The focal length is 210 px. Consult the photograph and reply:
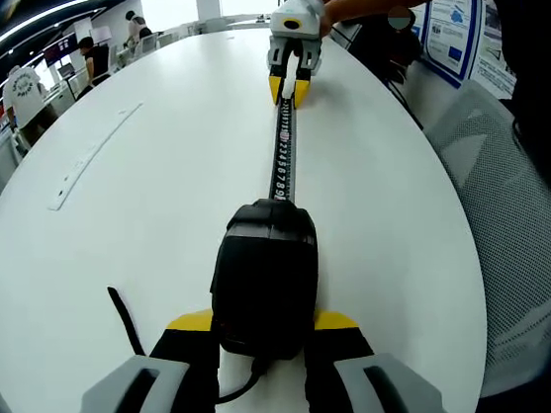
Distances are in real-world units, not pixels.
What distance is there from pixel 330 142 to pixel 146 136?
0.893 ft

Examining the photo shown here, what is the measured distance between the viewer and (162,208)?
0.628 ft

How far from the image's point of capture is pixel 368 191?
0.683ft

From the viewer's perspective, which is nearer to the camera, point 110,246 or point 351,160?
point 110,246

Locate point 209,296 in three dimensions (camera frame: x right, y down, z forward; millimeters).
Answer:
(-50, 69, 144)

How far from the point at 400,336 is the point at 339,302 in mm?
62

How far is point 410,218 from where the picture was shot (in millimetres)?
187

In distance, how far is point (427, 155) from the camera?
0.254m

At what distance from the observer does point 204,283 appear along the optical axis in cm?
15.1

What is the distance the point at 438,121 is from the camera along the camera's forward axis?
27.3cm

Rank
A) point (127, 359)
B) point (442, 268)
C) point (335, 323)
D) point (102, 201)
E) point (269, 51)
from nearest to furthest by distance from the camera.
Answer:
1. point (335, 323)
2. point (127, 359)
3. point (442, 268)
4. point (102, 201)
5. point (269, 51)

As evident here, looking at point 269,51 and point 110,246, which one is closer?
point 110,246

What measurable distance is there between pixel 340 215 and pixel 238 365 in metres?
0.153

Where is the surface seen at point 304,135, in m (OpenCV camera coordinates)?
(0.037, -0.092, 0.262)

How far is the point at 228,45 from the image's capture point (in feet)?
2.256

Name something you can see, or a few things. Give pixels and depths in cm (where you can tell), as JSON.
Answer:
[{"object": "grey mesh chair", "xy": [506, 233]}, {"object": "case", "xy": [266, 285], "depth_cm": 7.1}]

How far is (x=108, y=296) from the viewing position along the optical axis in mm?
133

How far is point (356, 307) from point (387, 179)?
0.151m
